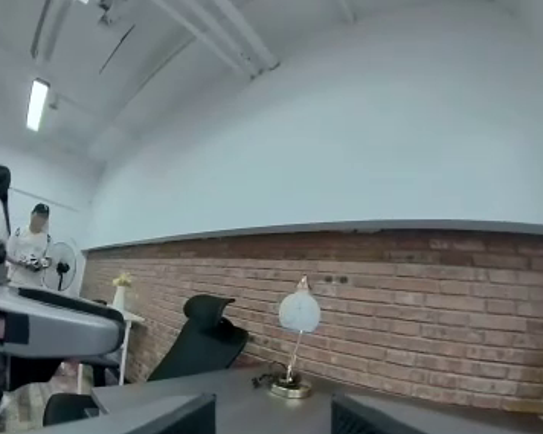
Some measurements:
Q1. depth of the lamp at pixel (299, 309)
Options: 29.7 cm | 62.1 cm
A1. 62.1 cm

Q2. nearer the camera? pixel (348, 98) or pixel (203, 378)
Options: pixel (348, 98) | pixel (203, 378)
A2. pixel (203, 378)

Q3. Camera-to-pixel (409, 299) range?
Options: 35.7 cm | 75.9 cm
A3. 75.9 cm

